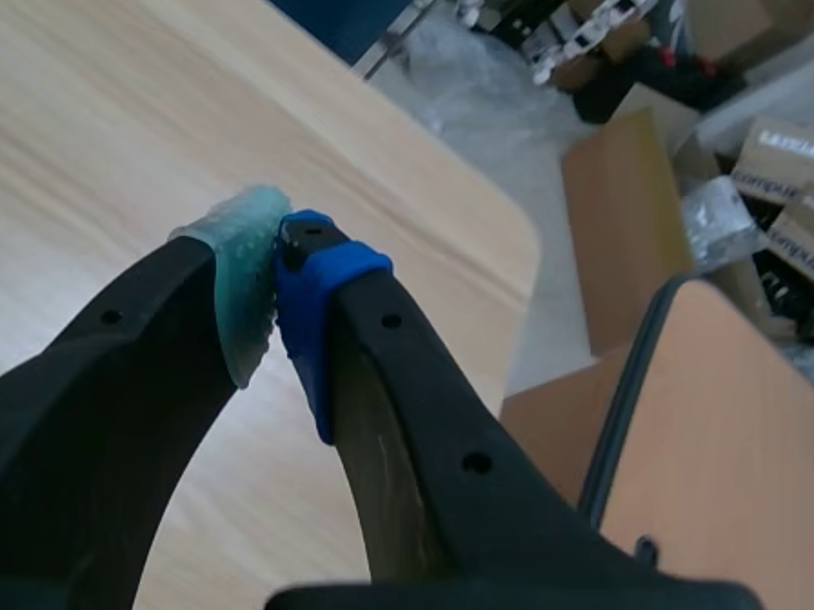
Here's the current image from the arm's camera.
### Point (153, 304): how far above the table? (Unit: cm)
25.3

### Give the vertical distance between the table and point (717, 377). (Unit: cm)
0.0

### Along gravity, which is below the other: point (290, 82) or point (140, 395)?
point (290, 82)

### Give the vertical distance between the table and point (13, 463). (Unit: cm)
26.8

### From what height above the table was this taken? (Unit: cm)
34.0

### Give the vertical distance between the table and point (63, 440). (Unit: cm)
26.2

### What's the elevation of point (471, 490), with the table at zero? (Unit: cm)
28.8

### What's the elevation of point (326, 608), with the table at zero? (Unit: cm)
29.7

